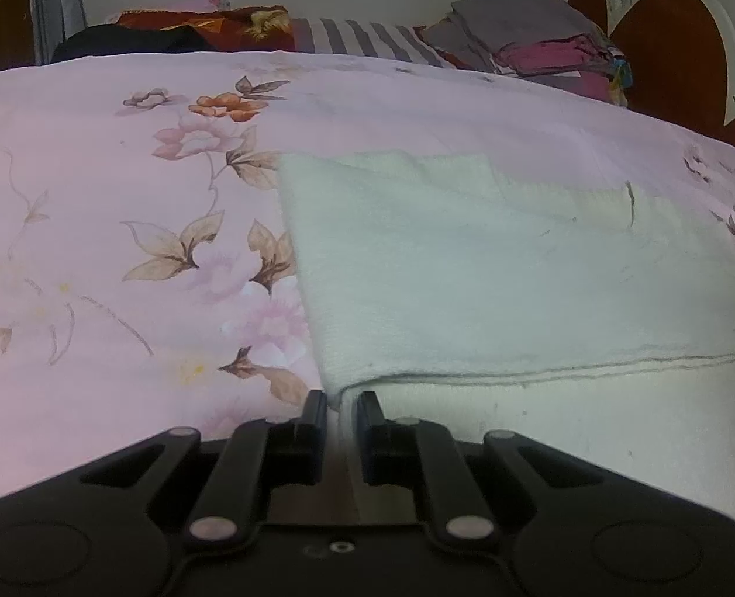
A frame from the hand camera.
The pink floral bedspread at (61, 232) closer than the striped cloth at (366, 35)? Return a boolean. true
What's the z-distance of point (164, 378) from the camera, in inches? 5.9 in
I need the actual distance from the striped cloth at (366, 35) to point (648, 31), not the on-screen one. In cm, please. 104.6 cm
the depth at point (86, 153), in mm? 223 mm
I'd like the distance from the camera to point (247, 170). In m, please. 0.235 m
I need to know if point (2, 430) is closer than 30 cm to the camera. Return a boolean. true
